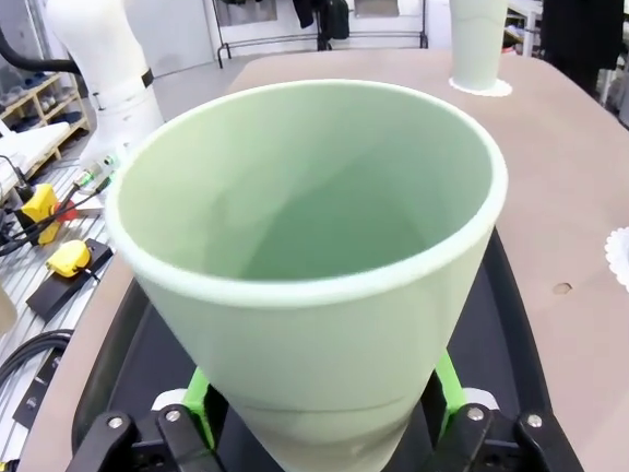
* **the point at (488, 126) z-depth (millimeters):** 426
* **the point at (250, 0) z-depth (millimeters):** 3382
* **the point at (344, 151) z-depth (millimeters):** 114
